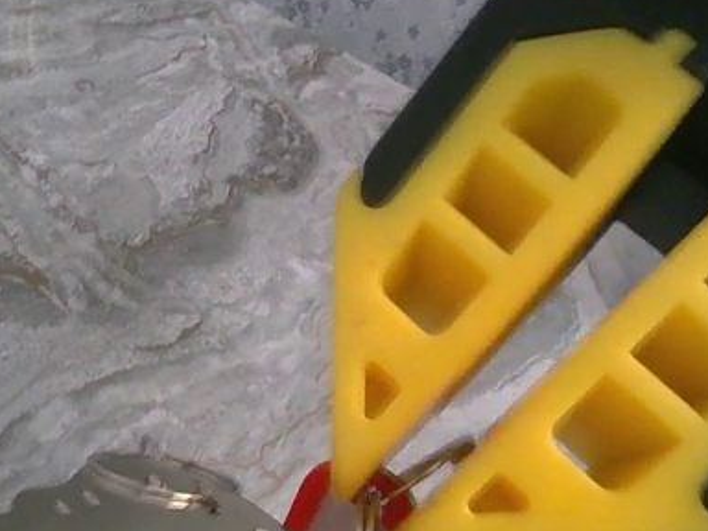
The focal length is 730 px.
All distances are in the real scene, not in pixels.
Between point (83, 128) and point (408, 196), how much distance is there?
406 mm

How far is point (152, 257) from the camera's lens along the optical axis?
391mm

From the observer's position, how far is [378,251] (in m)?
0.089

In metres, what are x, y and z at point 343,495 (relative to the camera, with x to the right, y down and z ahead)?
(-0.001, 0.029, 0.088)

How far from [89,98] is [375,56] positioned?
339 millimetres

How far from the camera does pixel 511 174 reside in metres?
0.086

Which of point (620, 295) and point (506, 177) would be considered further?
point (620, 295)

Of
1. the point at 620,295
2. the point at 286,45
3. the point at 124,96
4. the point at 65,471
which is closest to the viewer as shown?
the point at 65,471

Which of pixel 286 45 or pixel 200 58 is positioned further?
pixel 286 45

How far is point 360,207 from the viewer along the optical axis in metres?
0.090

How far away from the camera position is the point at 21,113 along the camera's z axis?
17.21 inches

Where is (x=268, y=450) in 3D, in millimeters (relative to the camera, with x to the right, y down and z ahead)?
(-39, 85, 327)

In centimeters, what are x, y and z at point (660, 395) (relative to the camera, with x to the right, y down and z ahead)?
(3.3, 1.4, 7.8)

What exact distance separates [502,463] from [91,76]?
1.560 feet

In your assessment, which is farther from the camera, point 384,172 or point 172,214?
point 172,214

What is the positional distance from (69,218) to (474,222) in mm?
340

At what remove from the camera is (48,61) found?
0.485m

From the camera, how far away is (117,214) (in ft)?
1.327

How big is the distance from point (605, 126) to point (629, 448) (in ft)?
0.125

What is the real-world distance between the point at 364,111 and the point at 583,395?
1.728 feet

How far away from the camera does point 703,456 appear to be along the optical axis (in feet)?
0.251

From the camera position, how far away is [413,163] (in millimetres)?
89

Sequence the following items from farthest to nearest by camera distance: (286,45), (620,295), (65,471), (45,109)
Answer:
(286,45) > (620,295) > (45,109) > (65,471)
